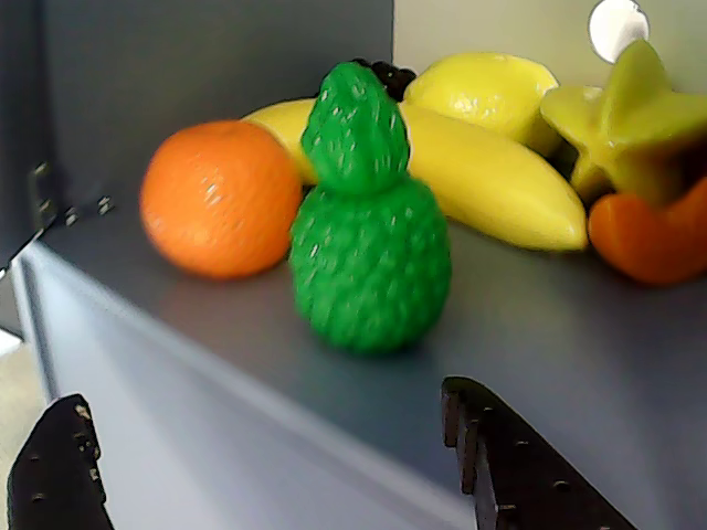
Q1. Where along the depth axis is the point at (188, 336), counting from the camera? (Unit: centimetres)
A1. 20.8 centimetres

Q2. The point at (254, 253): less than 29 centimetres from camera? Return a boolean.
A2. True

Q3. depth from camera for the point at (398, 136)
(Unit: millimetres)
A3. 170 millimetres

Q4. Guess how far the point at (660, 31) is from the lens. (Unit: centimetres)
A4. 27.1 centimetres

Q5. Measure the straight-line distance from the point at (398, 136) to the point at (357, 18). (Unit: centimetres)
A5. 20.7 centimetres

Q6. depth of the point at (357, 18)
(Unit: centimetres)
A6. 35.5 centimetres

